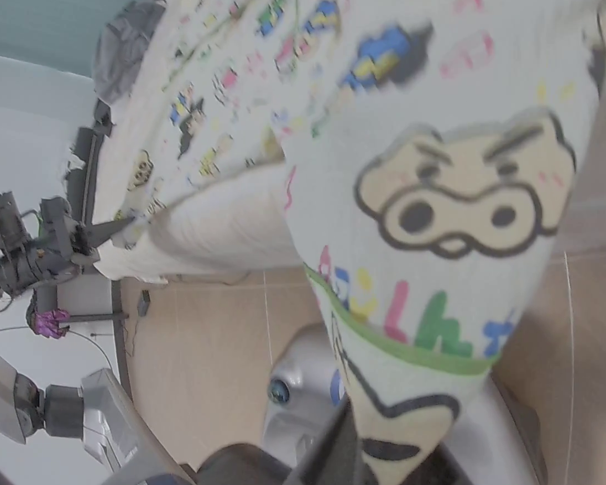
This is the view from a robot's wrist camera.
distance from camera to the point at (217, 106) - 297 mm
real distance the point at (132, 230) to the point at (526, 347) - 662 mm
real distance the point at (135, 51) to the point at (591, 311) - 1299 mm
